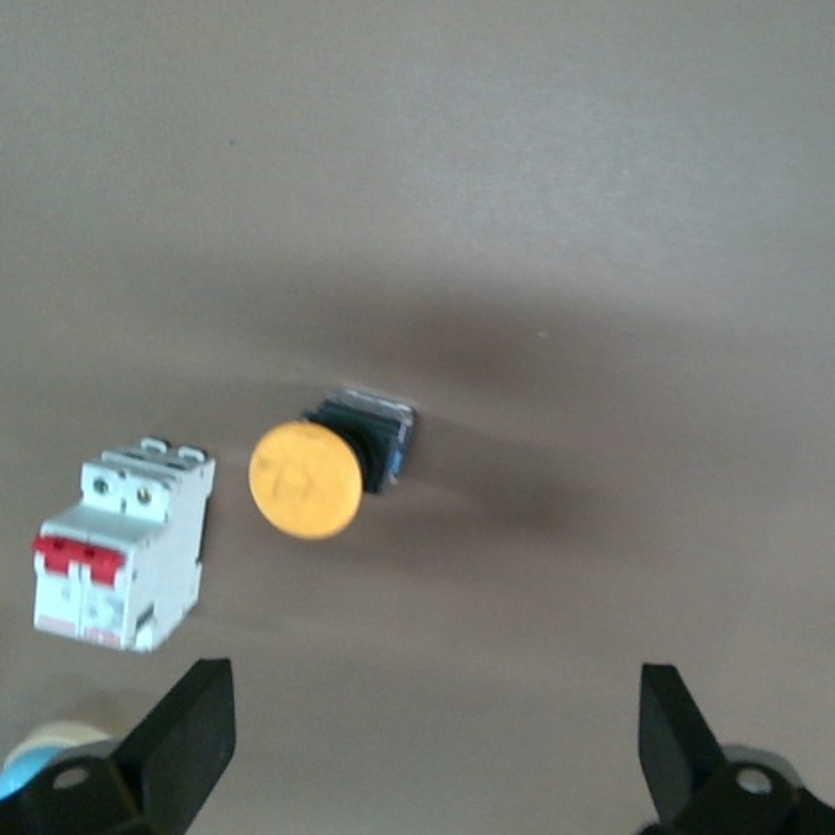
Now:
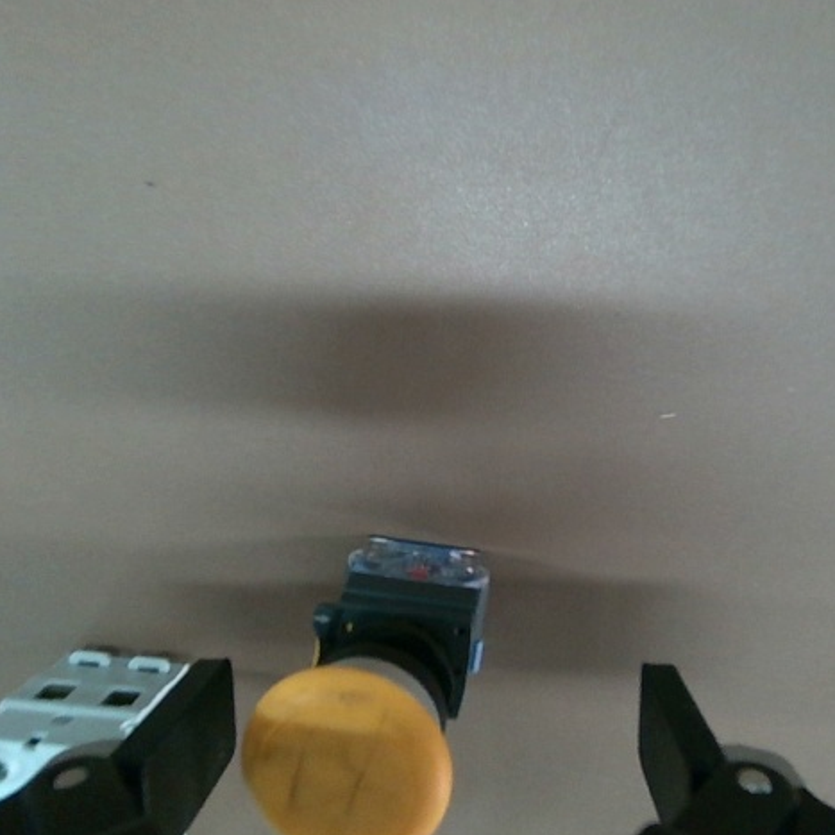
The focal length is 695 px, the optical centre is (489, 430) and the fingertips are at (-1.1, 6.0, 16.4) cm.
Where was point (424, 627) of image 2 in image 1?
[363, 430]
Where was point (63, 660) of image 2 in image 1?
[137, 443]
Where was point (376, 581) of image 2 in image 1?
[341, 407]
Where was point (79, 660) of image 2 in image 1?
[147, 445]
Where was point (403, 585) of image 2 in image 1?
[357, 412]
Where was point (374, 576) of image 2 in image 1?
[341, 405]
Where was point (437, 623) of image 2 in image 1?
[372, 432]
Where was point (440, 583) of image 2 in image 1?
[381, 416]
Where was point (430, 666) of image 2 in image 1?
[361, 445]
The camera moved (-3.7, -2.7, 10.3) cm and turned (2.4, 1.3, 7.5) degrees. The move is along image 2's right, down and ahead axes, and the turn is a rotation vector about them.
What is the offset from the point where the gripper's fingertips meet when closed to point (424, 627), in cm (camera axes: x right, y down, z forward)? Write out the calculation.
Same point in image 1: (363, 430)
Lens distortion: small
Corrected for the turn = (363, 430) rotated by (-2.4, -1.3, -7.5) degrees = (349, 477)
Shift in y = 477 - 627 = -150 px
Pixels from centre = 477 - 430 = 47 px
Depth = (focal length × move down - pixels from centre × move ahead) / shift = (695 × (-2.7) - 47 × 10.3) / (-150) = (-1876.5 - 484.1) / (-150) = -2360.6 / (-150) = 15.7 cm
Right of the camera = (x - centre x) × depth / focal length = (424 - 489) × 15.7 / 695 = -1.5 cm
Down from the camera = (y - centre y) × depth / focal length = (627 - 430) × 15.7 / 695 = 4.5 cm
From the fingertips = (right, down, depth) - fingertips = (-1.5, 4.5, 15.7) - (-1.1, 6.0, 16.4) = (-0.4, -1.5, -0.7) cm
If I closed now, would that point be between the fingertips? maybe
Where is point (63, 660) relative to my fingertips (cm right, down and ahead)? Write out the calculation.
Same point in image 1: (137, 443)
Lens distortion: small
Corrected for the turn = (137, 443) rotated by (-2.4, -1.3, -7.5) degrees = (123, 520)
Shift in y = 520 - 660 = -140 px
Pixels from centre = 520 - 430 = 90 px
Depth = (focal length × move down - pixels from centre × move ahead) / shift = (695 × (-2.7) - 90 × 10.3) / (-140) = (-1876.5 - 927) / (-140) = -2803.5 / (-140) = 20.0 cm
Right of the camera ≈ -12.4 cm
Down from the camera ≈ 6.8 cm
From the fingertips = (right, down, depth) - fingertips = (-12.4, 6.8, 20.0) - (-1.1, 6.0, 16.4) = (-11.3, 0.8, 3.6) cm
If I closed now, would that point be between the fingertips? no
